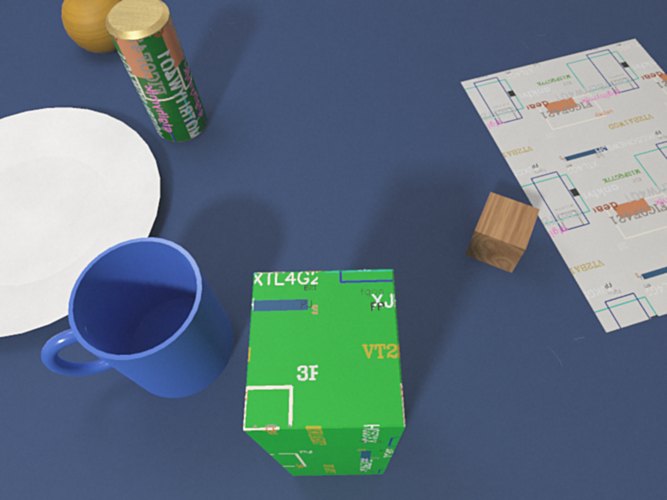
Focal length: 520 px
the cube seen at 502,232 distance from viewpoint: 422 mm
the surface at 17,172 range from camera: 519 mm
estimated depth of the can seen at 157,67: 447 mm
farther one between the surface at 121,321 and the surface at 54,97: The surface at 54,97
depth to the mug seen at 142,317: 436 mm
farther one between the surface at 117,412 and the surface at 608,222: The surface at 608,222
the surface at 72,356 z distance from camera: 429 mm
